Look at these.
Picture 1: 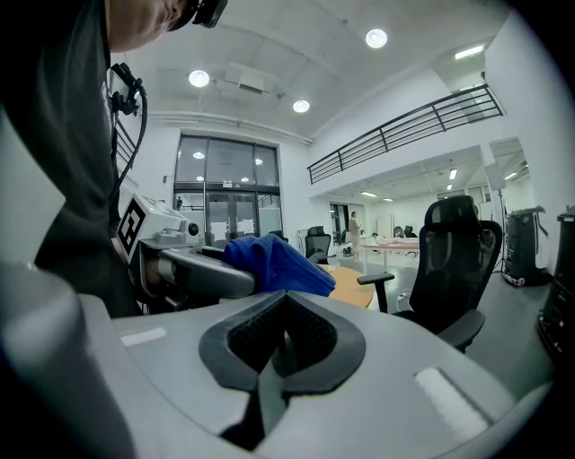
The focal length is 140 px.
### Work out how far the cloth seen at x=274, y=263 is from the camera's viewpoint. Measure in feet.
0.4

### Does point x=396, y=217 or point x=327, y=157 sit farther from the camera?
point x=396, y=217

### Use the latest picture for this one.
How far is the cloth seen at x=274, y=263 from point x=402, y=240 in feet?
8.7

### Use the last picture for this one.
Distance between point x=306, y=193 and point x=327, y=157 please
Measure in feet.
5.2

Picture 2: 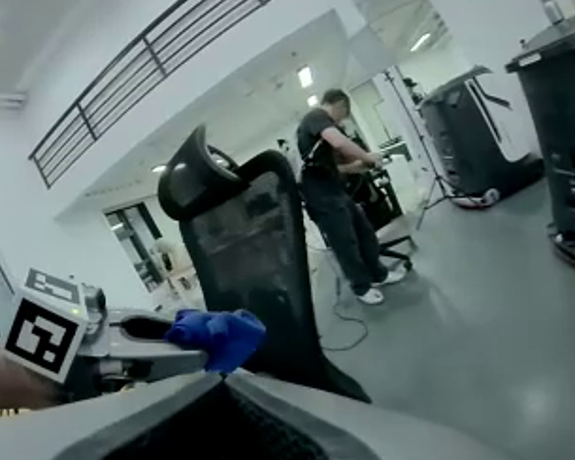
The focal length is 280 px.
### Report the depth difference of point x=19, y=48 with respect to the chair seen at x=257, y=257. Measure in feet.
7.3

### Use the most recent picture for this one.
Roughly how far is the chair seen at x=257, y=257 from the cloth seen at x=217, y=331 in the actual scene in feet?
1.1

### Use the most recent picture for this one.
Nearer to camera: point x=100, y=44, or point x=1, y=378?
point x=1, y=378

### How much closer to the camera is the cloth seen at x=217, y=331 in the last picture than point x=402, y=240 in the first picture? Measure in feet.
5.4

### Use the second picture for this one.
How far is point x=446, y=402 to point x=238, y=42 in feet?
11.9

